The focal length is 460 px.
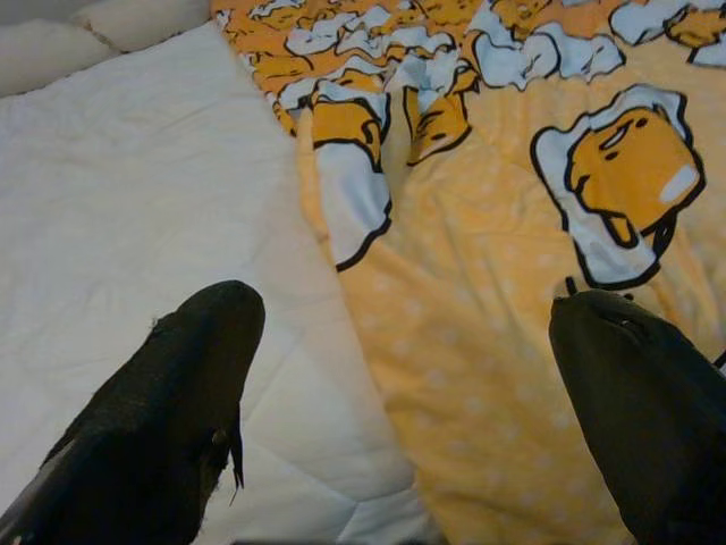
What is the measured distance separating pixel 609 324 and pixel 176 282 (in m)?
0.41

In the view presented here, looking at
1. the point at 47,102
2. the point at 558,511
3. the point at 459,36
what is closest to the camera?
the point at 558,511

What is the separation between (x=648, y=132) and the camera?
39.3 centimetres

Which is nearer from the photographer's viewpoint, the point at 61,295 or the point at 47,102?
the point at 61,295

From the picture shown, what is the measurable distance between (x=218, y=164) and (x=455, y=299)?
15.54 inches

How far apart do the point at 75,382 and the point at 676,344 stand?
1.338 feet

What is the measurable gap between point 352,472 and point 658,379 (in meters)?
0.27

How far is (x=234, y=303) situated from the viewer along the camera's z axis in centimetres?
9.0

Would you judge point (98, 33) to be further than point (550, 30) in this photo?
Yes

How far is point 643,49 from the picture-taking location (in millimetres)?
507

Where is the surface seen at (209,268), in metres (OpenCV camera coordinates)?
(-0.146, -0.007, 0.425)

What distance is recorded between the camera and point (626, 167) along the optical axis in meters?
0.37

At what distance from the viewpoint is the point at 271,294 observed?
1.261 feet

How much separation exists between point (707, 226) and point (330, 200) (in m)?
0.27

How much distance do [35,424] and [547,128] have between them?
1.579 feet

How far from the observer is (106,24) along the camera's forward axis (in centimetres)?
105.0

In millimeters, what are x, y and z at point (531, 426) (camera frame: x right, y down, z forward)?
(98, 90, 277)

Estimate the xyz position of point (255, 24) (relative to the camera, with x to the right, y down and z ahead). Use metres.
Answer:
(-0.233, -0.520, 0.947)

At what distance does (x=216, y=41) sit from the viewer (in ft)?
3.14

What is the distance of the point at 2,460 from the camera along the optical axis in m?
0.33

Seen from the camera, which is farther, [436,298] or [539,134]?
[539,134]

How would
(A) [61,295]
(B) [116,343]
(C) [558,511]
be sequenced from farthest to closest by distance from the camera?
(A) [61,295] > (B) [116,343] > (C) [558,511]

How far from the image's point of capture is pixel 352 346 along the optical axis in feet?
1.11
